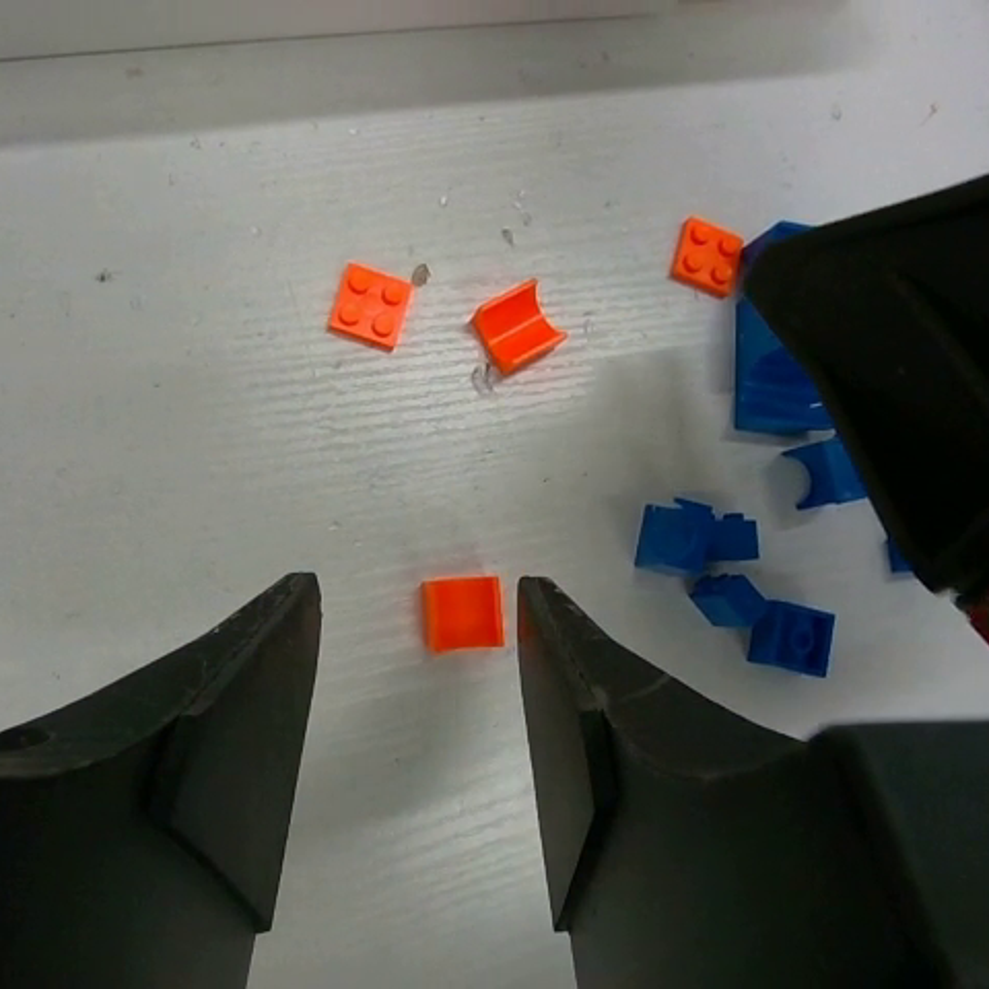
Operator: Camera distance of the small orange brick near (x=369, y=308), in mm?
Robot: 185 mm
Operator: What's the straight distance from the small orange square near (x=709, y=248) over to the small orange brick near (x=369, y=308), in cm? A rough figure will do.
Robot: 9 cm
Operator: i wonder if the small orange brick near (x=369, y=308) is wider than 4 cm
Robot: nope
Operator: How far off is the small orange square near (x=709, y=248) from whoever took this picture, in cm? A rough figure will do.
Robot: 21 cm
